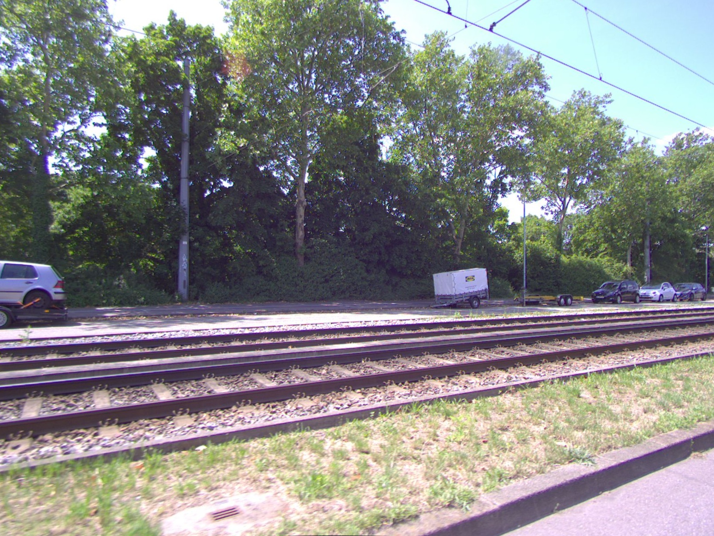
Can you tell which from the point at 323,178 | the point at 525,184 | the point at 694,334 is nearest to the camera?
the point at 694,334

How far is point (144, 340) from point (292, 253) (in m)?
16.0

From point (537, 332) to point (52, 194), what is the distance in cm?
2335

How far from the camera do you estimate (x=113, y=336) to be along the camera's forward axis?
8.85 metres

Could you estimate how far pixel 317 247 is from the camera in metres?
25.0

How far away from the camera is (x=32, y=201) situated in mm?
21043

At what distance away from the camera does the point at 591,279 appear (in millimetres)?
39459

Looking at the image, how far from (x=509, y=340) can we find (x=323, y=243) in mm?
16673

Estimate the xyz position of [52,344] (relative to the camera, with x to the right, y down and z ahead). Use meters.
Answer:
(-5.48, 1.32, 7.67)

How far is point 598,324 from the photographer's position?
1281 cm

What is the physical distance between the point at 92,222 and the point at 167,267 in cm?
406

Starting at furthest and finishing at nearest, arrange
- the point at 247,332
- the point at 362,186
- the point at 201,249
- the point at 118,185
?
the point at 362,186 > the point at 201,249 > the point at 118,185 > the point at 247,332

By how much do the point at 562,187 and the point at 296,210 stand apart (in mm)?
24254

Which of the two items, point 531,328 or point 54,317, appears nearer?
point 531,328

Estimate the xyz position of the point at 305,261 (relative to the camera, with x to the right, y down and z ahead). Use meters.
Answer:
(-2.89, -0.37, 24.63)

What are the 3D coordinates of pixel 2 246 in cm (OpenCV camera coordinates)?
(-1795, -105, 2147)

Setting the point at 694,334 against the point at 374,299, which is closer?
the point at 694,334

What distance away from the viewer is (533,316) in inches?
598

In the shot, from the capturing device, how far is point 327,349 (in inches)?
311

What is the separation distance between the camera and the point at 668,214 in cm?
4672

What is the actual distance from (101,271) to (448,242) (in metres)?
21.3

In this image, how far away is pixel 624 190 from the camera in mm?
43392

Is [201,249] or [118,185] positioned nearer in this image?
[118,185]
